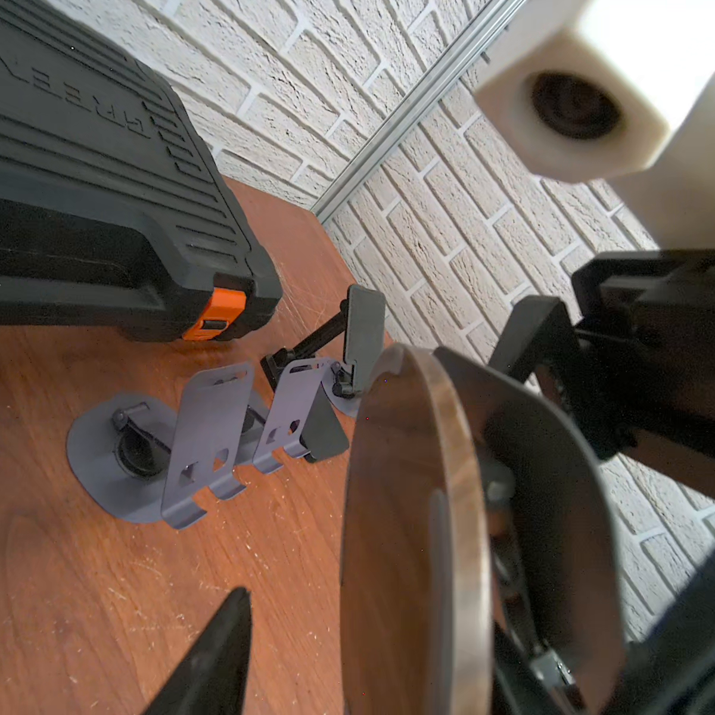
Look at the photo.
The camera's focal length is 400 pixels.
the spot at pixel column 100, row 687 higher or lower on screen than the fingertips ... lower
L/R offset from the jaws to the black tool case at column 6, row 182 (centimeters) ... 18.2 to the left
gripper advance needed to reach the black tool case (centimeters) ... 16.7
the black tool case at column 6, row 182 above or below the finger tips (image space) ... above
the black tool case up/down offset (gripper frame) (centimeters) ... 7.5 up
